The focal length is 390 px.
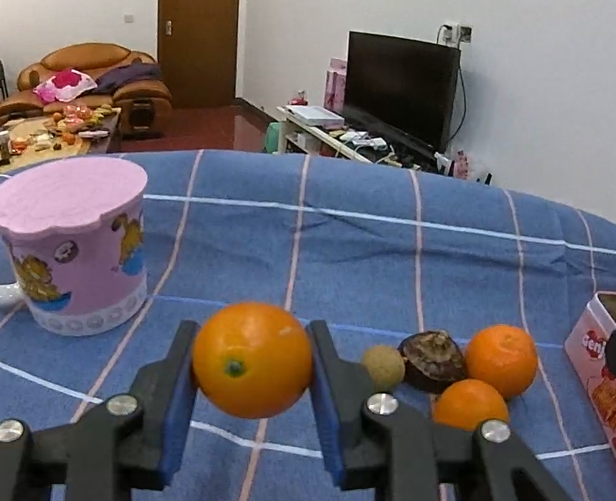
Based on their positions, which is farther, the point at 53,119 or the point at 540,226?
the point at 53,119

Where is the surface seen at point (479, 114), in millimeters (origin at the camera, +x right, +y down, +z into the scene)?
(733, -549, 1417)

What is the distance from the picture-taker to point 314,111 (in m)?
2.131

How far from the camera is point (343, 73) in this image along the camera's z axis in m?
2.057

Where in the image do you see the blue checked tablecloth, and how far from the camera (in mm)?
(389, 247), 279 mm

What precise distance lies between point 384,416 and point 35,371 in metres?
0.190

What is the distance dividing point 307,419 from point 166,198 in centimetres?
20.5

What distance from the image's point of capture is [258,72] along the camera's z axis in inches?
139.60

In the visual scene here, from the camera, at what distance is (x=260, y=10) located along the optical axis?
10.674 ft

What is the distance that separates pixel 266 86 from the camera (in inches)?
134.72

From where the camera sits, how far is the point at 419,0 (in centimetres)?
154.4

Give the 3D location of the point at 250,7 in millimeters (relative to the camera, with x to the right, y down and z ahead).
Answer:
(-528, -2590, 3470)

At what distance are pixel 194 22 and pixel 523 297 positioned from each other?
4.220m

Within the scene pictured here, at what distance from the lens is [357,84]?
1890 mm

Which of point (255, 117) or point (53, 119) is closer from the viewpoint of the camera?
point (53, 119)

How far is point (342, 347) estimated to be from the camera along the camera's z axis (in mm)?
223

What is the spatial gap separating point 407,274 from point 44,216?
0.236 meters

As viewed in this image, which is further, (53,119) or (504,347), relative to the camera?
(53,119)
